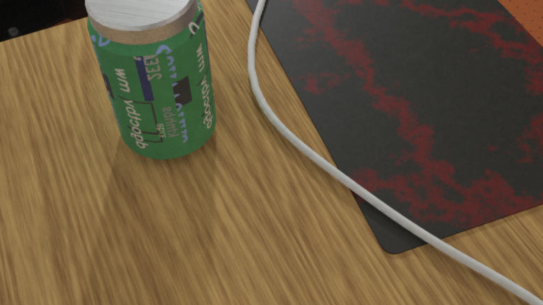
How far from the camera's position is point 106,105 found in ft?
1.674

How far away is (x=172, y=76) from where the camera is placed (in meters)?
0.403

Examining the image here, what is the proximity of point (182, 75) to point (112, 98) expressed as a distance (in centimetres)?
6.0

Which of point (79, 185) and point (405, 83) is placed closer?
point (79, 185)

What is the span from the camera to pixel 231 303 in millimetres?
399

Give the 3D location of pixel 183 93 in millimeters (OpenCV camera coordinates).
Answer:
(-61, -41, 419)

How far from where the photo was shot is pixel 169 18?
14.75 inches

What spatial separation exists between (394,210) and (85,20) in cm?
34.6

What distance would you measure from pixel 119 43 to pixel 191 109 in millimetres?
76

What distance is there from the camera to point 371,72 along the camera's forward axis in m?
0.529

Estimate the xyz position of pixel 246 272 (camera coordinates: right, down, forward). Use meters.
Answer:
(-0.017, 0.082, 0.413)

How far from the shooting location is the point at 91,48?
0.554 m

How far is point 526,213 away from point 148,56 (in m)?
0.286

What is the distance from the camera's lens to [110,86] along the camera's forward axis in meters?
0.420

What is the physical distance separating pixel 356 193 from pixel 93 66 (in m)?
0.262

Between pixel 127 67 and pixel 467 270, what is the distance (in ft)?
0.862

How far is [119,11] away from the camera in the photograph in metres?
0.379

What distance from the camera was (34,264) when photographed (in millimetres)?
417

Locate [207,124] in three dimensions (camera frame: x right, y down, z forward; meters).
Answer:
(-0.049, -0.021, 0.467)
